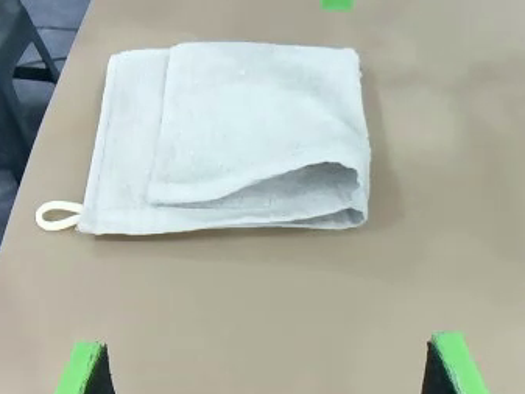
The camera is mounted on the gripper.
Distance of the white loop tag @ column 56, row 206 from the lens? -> 15.2 inches.
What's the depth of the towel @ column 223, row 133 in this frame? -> 16.8 inches.
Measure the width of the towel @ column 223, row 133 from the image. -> 8.1 inches.
